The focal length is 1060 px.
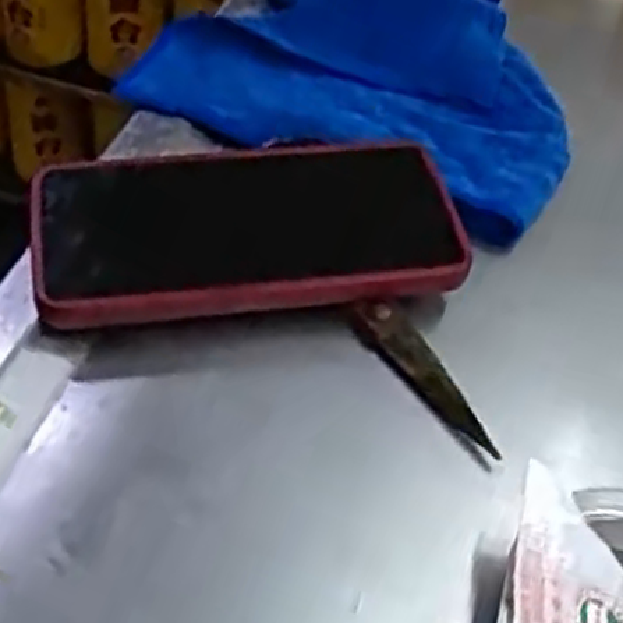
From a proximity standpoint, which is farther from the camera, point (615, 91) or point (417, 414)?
point (615, 91)

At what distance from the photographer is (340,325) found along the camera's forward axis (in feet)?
1.372

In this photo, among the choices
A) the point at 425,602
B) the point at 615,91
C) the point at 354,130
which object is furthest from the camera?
the point at 615,91

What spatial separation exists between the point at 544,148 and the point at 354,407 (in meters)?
0.182

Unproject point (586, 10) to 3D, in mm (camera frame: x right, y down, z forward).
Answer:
(317, -346, 1201)

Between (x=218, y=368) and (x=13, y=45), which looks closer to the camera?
(x=218, y=368)

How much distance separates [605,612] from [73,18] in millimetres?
928

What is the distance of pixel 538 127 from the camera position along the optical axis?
0.503 meters

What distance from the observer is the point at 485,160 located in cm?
48.9

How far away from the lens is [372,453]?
0.375m

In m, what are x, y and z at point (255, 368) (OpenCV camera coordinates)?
(-0.021, 0.021, 0.400)

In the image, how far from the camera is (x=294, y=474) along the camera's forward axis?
367mm

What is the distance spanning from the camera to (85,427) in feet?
1.223

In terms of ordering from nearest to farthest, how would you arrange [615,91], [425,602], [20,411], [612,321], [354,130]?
[425,602], [20,411], [354,130], [612,321], [615,91]

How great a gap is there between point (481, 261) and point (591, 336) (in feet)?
0.455

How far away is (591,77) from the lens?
4.340 feet

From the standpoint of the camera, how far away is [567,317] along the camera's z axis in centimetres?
111.4

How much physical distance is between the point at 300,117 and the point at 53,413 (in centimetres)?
19.6

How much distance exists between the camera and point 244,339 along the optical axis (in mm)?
414

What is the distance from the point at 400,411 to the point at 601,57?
100.8 cm

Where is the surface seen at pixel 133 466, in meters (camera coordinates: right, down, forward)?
(-0.060, 0.051, 0.363)

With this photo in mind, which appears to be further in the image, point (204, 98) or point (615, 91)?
point (615, 91)

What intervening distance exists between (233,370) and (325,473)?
55 millimetres
